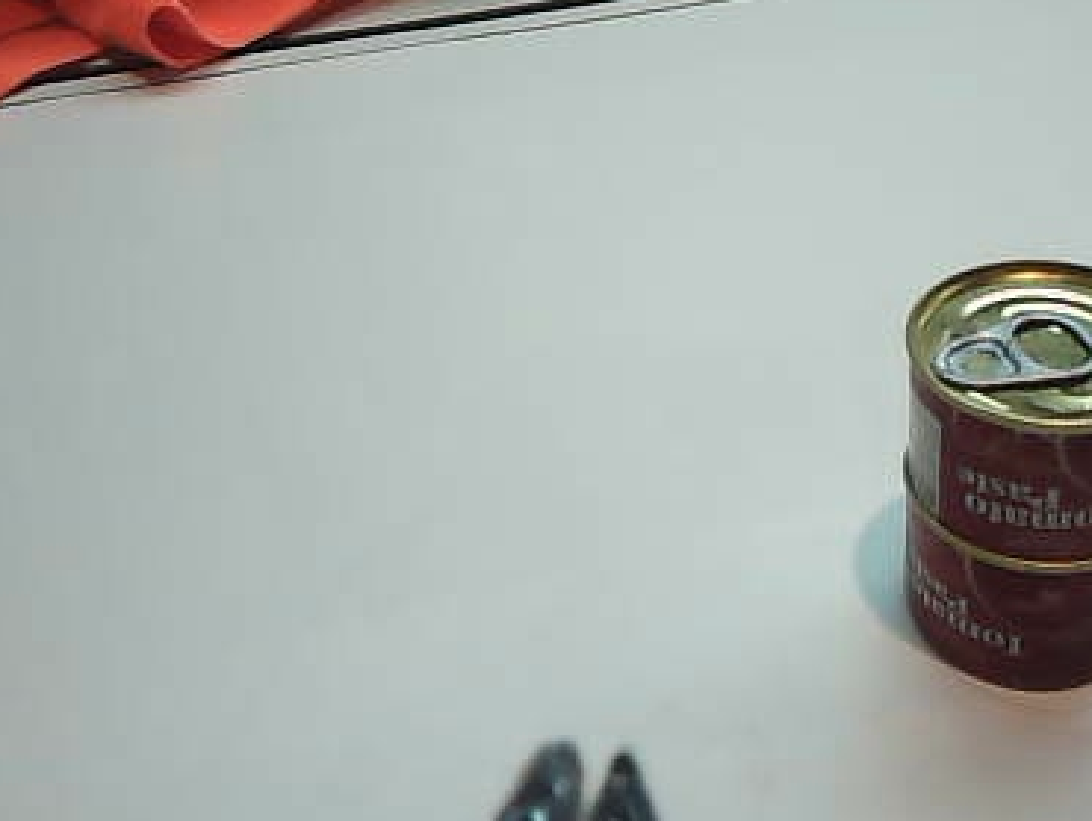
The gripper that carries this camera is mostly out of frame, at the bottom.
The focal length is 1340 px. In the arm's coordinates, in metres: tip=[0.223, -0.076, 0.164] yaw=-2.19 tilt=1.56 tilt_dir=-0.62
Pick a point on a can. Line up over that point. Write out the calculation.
Can: at (1052, 367)
Going straight down, the gripper lands: below the picture
Error right in the picture ≈ 0.066 m
Error up in the picture ≈ 0.149 m
Picture right, in the arm's axes = (cos(yaw), sin(yaw)) = (cos(-2.19), sin(-2.19)) = (-0.580, -0.814)
Picture up, in the arm's axes = (-sin(yaw), cos(yaw)) = (0.814, -0.580)
Move = error right × picture right + error up × picture up = 0.066 × (-0.580, -0.814) + 0.149 × (0.814, -0.580) = (0.083, -0.140) m
Goal = tip + move = (0.223, -0.076) + (0.083, -0.140) = (0.306, -0.216) m
Length of the move = √(0.083² + (-0.140)²) = 0.163 m
Already lined up (within 0.02 m)? 0.163 ≥ 0.02, so no
